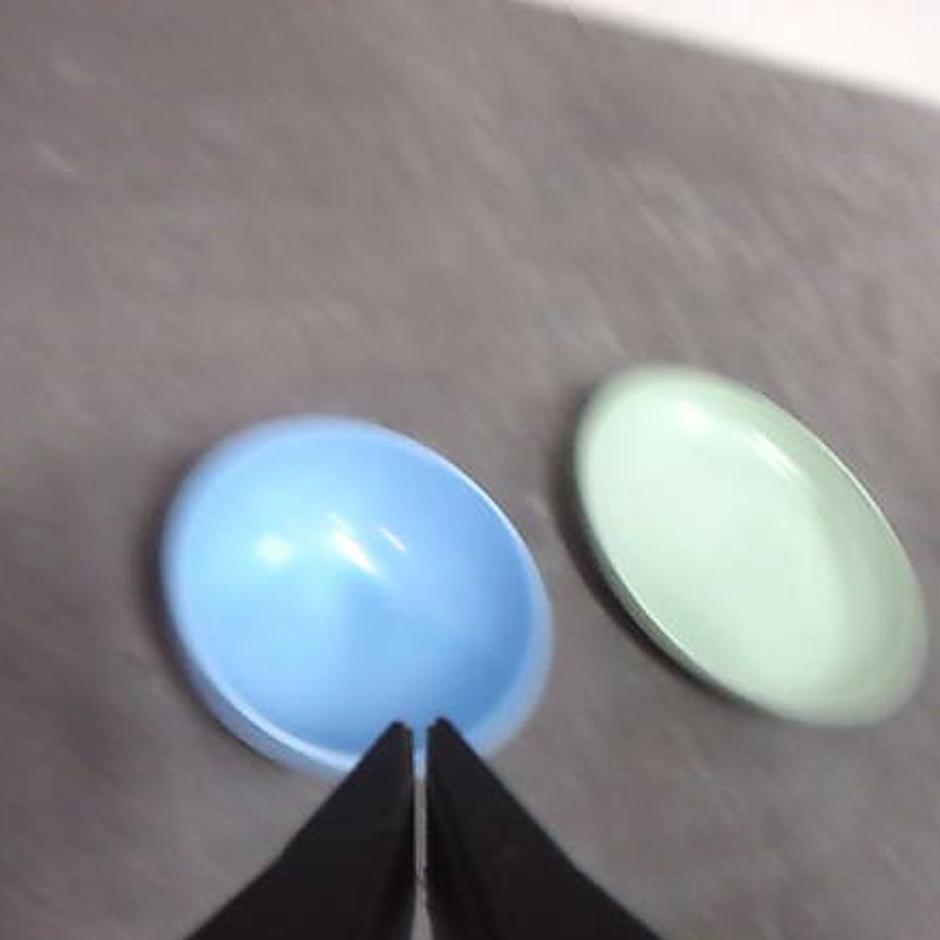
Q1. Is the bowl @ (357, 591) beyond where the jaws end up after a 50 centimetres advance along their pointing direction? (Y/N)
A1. N

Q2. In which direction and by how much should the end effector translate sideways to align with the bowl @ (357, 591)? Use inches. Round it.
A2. It's 1 inch to the left.

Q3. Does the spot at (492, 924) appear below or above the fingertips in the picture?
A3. The spot at (492, 924) appears below the fingertips in the picture.

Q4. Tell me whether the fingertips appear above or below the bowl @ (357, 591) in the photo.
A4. The fingertips appear below the bowl @ (357, 591) in the photo.

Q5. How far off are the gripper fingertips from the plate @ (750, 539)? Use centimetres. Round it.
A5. Estimated at 43 centimetres.

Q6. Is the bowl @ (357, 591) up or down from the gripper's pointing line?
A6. To aim directly at the bowl @ (357, 591), the end effector must shift, in its own frame, down.

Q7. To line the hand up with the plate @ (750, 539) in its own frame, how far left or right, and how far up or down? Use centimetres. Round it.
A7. It's 17 centimetres to the right and 12 centimetres down.

